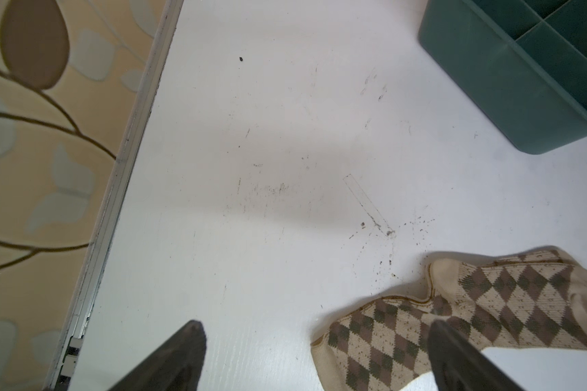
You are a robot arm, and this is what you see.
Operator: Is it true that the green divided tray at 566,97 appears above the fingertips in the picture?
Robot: Yes.
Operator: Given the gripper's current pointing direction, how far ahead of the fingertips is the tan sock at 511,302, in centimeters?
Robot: Roughly 11.0 centimeters.
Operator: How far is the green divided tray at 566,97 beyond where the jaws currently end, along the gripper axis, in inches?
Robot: Roughly 6.0 inches.
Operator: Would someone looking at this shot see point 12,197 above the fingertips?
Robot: Yes.
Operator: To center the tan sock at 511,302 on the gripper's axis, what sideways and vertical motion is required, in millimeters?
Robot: Right by 211 millimeters / down by 110 millimeters.
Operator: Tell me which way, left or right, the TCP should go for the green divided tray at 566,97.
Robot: Right.
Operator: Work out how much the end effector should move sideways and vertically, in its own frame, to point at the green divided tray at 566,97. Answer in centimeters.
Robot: Right by 22.0 centimeters / up by 7.7 centimeters.
